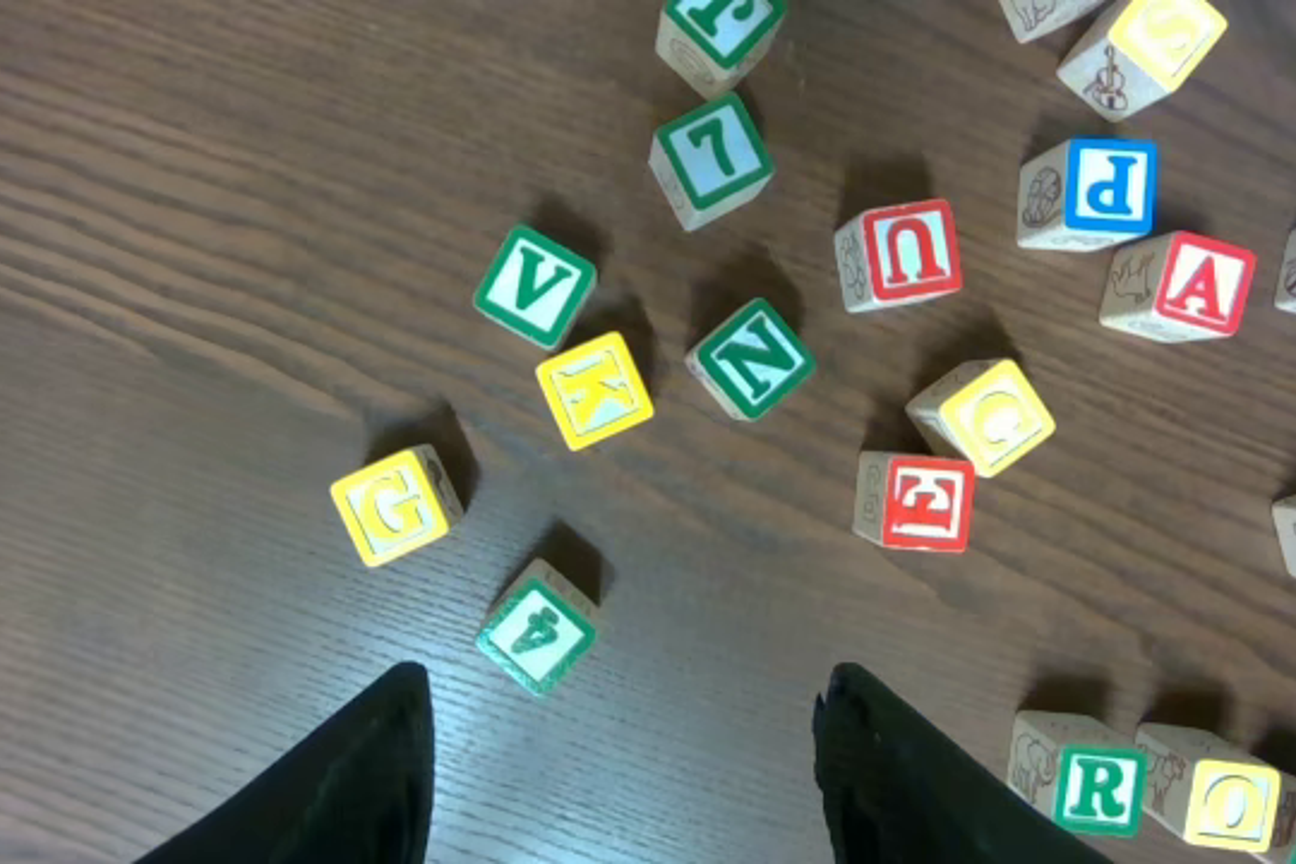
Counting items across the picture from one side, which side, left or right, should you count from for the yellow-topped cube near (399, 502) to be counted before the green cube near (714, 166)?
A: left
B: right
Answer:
A
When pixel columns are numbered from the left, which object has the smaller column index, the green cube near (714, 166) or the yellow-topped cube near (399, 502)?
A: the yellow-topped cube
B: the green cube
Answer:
A
